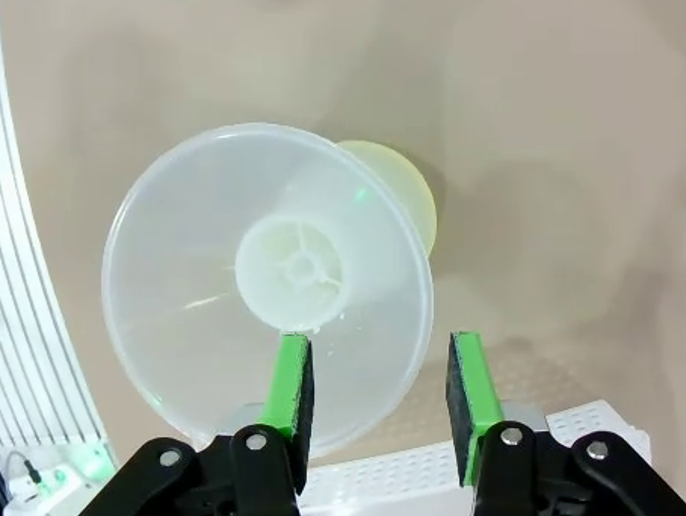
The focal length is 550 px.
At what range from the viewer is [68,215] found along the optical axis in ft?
1.340

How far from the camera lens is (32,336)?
1.995 feet

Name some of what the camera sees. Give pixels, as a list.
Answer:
- funnel [268, 285]
- liquid [404, 205]

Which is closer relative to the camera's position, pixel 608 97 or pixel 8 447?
pixel 608 97

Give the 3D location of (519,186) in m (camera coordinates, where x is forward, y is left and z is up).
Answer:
(0.344, -0.115, 0.046)

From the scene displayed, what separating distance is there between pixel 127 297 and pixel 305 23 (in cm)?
25.4

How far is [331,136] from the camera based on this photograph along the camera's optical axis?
359mm

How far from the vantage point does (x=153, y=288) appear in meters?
0.168

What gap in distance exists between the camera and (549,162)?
0.337 m

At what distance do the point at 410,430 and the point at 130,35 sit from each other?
363 mm

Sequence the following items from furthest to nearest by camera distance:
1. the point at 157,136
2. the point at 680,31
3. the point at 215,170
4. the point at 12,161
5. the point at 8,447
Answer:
the point at 8,447
the point at 12,161
the point at 157,136
the point at 680,31
the point at 215,170

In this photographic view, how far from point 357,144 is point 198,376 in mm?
224

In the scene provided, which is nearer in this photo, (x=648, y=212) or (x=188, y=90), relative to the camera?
(x=648, y=212)

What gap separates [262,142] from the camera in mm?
155

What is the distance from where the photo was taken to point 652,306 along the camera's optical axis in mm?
342

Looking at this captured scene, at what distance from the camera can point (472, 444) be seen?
110 mm

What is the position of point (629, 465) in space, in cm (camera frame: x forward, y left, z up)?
(8.9, -5.3, -4.0)

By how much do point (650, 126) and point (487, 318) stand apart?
17.3cm
